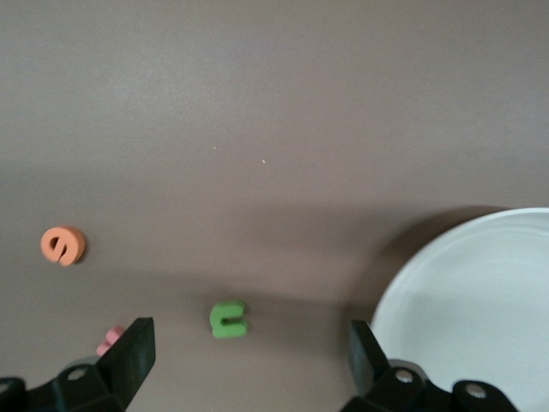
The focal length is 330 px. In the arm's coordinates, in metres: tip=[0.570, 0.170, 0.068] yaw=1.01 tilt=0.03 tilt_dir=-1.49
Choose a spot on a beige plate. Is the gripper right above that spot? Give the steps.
Beige plate: pixel (480, 300)
Spot straight below the gripper: (262, 279)
Error right in the image: about 0.151 m
Error up in the image: about -0.014 m
Image right, in the arm's axes = (cos(yaw), sin(yaw)) = (cos(1.01), sin(1.01)) = (0.532, 0.847)
Image up, in the arm's axes = (-sin(yaw), cos(yaw)) = (-0.847, 0.532)
Move = error right * image right + error up * image up = 0.151 * (0.532, 0.847) + (-0.014) * (-0.847, 0.532) = (0.092, 0.120) m
Target = tip + move = (0.570, 0.170) + (0.092, 0.120) = (0.662, 0.290) m
Length of the move = sqrt(0.092^2 + 0.120^2) = 0.151 m
Lined up (within 0.02 m)? 0.151 >= 0.02, so no
